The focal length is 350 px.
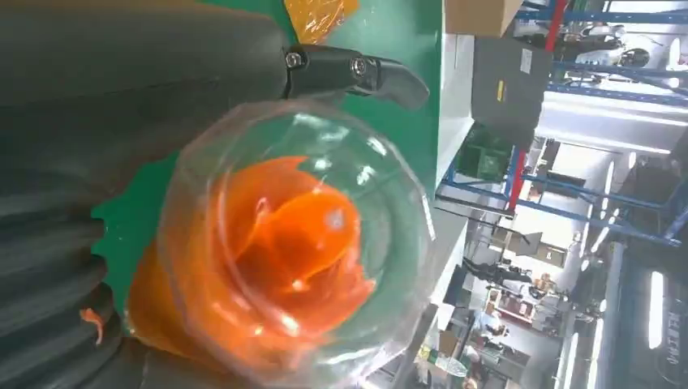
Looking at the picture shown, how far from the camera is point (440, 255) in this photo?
1.30 metres

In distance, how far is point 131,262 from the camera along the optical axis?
11.35 inches
